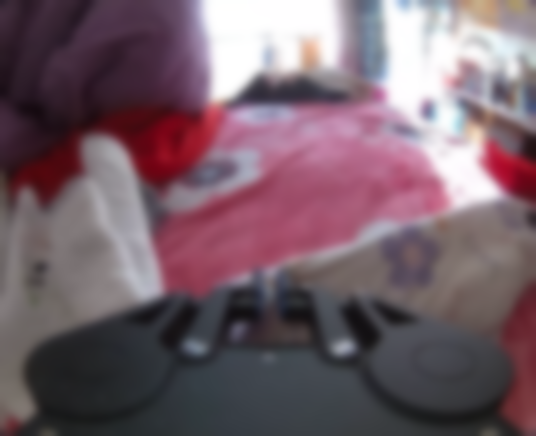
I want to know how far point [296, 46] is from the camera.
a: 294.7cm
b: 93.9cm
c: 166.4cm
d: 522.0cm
a
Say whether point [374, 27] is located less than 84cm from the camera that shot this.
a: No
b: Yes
a
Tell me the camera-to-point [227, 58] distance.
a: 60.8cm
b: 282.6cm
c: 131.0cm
b
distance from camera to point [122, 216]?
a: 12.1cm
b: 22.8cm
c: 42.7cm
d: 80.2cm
b
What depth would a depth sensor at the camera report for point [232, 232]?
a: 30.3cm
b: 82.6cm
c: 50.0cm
a
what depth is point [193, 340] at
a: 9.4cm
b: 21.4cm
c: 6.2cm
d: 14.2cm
c
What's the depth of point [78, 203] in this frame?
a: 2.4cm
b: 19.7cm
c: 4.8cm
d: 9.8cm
b
